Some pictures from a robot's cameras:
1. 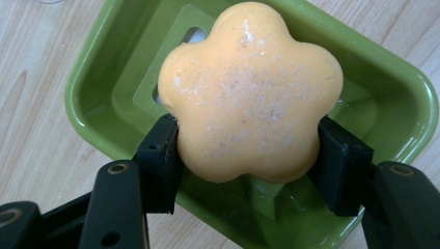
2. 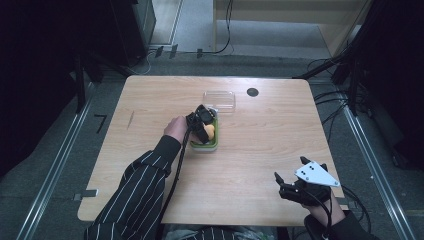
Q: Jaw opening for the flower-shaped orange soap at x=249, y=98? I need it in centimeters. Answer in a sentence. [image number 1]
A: I'd say 5.6 centimetres.
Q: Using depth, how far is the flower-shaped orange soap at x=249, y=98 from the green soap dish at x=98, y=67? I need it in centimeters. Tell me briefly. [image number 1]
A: 7.1 centimetres or so.
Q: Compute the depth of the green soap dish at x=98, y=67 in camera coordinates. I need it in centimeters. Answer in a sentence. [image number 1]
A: The depth is 9.6 centimetres.
